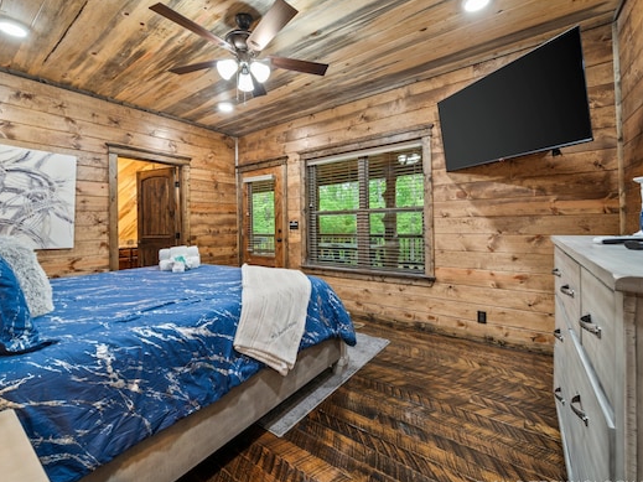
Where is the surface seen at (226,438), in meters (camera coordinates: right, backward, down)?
(-0.48, -1.53, 0.98)

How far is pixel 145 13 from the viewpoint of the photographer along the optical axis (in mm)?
2174

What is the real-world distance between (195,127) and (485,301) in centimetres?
437

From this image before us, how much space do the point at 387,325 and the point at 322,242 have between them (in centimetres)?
142

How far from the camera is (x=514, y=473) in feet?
4.80

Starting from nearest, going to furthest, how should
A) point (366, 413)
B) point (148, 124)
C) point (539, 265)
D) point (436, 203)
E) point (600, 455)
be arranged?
point (600, 455), point (366, 413), point (539, 265), point (436, 203), point (148, 124)

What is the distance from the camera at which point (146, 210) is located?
15.4ft

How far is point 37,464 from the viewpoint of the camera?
0.62m

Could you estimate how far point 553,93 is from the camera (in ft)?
7.19

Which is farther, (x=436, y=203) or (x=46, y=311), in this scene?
(x=436, y=203)

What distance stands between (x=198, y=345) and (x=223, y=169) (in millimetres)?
3950

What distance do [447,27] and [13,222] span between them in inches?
169

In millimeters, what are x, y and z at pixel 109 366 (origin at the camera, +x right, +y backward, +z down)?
(-778, -1118, 457)

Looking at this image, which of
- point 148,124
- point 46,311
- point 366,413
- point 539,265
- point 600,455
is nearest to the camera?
point 600,455

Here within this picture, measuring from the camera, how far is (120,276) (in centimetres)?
253

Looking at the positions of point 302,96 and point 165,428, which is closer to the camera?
point 165,428

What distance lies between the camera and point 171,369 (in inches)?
50.7

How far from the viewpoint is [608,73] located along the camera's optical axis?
8.03 feet

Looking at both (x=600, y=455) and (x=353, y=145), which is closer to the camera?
(x=600, y=455)

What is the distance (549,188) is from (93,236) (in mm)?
4698

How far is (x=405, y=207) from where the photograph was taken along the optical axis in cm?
354

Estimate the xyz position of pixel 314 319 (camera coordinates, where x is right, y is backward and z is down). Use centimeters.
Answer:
(-5, -209, 53)

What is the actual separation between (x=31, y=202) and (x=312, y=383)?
10.7 feet
